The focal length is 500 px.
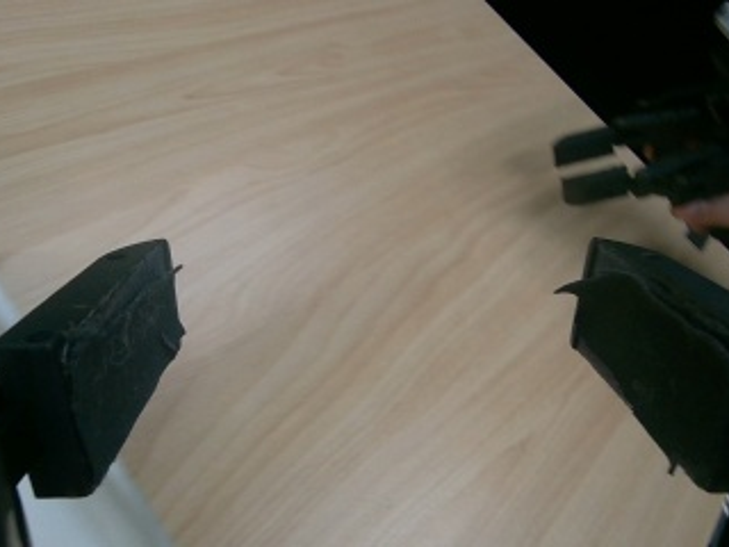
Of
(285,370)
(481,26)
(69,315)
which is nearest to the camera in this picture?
(69,315)

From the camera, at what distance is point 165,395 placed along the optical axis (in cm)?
22.6

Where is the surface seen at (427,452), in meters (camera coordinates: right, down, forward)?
(0.033, 0.095, 0.265)

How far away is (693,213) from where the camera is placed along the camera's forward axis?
0.341m

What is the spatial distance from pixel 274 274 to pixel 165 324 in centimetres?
18.6

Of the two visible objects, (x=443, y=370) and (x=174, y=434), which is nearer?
(x=174, y=434)

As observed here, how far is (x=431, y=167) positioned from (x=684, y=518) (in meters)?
0.282

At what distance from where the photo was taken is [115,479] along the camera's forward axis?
0.665 ft

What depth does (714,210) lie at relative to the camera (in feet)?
1.104

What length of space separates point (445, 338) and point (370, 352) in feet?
0.172

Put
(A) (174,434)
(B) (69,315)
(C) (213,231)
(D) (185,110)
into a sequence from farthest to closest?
(D) (185,110) → (C) (213,231) → (A) (174,434) → (B) (69,315)

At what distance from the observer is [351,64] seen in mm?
398

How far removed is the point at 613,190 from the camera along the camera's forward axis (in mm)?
335

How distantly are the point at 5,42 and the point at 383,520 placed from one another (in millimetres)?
342

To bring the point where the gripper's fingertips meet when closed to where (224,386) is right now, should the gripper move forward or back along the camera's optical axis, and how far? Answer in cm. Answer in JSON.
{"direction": "forward", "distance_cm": 13.2}

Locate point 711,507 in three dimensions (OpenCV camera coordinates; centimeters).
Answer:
(22.3, 15.0, 32.4)

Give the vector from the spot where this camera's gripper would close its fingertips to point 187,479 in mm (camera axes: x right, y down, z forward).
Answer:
(-78, 95, 106)

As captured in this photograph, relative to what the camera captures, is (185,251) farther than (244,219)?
No

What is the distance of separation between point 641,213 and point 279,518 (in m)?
0.413

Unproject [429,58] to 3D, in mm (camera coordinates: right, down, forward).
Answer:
(58, -193, 446)

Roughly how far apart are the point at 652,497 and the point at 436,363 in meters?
0.160

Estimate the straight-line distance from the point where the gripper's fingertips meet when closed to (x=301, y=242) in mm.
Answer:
193

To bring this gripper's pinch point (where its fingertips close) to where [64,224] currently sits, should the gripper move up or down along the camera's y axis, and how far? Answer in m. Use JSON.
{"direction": "up", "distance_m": 0.020}

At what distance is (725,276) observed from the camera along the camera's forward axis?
46.6 centimetres

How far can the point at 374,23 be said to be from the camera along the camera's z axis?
0.438 meters

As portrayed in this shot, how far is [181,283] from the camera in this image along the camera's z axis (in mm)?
255

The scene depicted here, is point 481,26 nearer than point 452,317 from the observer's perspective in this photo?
No
